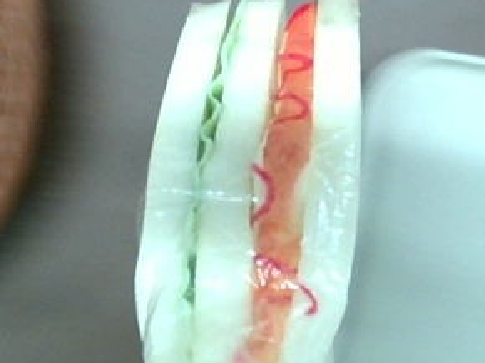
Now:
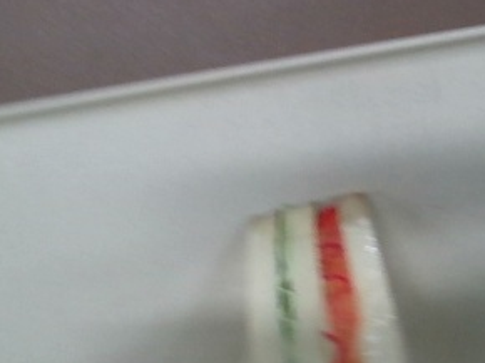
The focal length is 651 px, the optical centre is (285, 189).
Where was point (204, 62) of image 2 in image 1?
out of view
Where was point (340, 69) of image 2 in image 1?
out of view
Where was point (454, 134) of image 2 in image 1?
out of view
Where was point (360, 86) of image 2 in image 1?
out of view
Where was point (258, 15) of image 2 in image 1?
out of view
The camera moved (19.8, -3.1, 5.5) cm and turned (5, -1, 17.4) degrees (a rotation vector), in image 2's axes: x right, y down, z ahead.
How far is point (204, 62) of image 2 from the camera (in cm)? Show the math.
Match in image 1: out of view, so can't triangulate
Depth by eye ≈ 25.3 cm
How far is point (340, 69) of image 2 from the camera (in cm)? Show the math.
Match in image 1: out of view, so can't triangulate
Depth by eye ≈ 25.1 cm
